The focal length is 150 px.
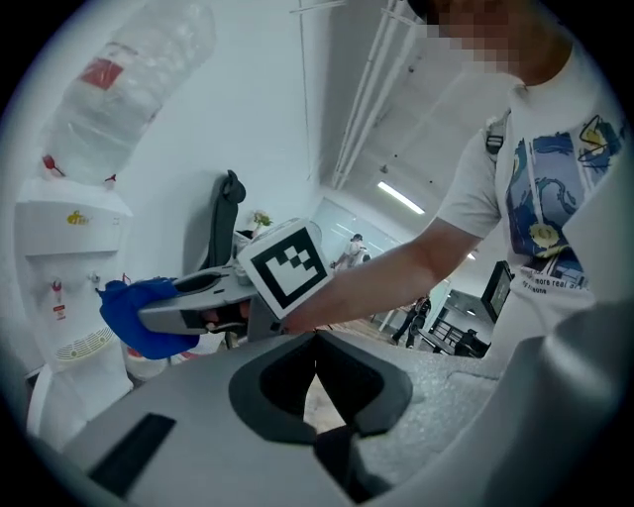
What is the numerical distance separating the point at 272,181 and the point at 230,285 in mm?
1708

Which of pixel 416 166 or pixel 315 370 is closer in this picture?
pixel 315 370

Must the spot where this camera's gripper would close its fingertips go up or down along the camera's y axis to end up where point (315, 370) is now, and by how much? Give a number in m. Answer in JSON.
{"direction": "down", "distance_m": 0.036}

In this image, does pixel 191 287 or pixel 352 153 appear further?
pixel 352 153

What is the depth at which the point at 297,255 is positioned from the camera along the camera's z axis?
0.115m

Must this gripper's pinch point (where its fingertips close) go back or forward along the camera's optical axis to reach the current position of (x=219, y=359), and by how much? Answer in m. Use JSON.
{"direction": "back", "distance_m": 0.050}

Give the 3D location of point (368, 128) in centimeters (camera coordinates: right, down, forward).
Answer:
(75.7, -179.8, 169.7)

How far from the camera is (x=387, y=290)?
0.690ft

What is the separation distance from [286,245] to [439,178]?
454.5 cm

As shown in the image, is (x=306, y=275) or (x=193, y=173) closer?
(x=306, y=275)

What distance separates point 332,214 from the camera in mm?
4276

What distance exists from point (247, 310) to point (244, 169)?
4.036ft

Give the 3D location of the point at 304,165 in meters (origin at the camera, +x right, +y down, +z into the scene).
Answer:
(-0.171, -1.411, 2.195)

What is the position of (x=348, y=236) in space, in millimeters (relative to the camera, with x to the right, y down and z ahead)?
(971, -503, 4305)

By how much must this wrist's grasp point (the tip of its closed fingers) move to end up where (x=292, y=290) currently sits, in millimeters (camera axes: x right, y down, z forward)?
(-26, -23, 6)

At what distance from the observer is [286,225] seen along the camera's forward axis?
0.362 feet

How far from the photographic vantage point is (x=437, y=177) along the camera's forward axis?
2851mm

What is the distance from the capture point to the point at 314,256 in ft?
0.401

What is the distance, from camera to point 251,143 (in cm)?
89.0

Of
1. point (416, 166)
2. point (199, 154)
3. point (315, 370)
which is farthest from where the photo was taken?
point (416, 166)

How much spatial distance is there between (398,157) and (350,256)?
2.775 meters

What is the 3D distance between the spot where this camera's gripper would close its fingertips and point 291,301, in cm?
3.1

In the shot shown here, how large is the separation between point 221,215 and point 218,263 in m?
0.301

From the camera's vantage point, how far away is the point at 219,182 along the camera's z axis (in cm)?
83.7

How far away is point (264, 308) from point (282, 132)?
1596 mm

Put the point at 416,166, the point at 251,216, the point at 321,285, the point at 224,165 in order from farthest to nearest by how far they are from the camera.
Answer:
1. the point at 416,166
2. the point at 251,216
3. the point at 224,165
4. the point at 321,285

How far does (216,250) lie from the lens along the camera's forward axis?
0.793 m
